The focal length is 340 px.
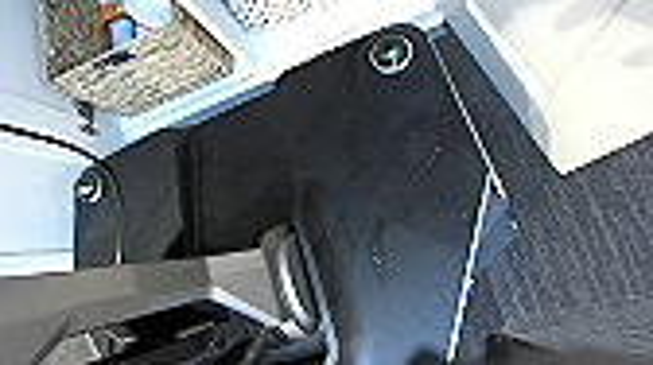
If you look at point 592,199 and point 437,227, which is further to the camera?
point 592,199

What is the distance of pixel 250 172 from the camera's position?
533 millimetres

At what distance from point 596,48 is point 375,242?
312 mm

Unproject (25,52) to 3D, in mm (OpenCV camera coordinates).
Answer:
(-586, -268, 675)

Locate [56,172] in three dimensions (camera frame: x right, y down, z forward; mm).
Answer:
(-509, -25, 657)

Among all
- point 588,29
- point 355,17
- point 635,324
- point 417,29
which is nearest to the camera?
point 588,29

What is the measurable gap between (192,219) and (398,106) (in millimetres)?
349

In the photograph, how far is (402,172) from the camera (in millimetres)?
422

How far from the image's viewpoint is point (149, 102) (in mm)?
785

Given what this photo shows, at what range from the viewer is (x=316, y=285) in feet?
1.269

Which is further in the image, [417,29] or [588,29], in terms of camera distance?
[417,29]

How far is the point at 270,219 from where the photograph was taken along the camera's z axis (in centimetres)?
49.1

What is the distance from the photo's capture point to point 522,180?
0.630 m

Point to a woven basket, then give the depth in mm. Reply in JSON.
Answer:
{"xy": [137, 60], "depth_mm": 642}

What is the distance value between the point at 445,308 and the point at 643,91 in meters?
0.289

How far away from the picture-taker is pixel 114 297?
0.191 metres

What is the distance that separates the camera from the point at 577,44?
0.373 m

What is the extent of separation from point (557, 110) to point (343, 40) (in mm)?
414
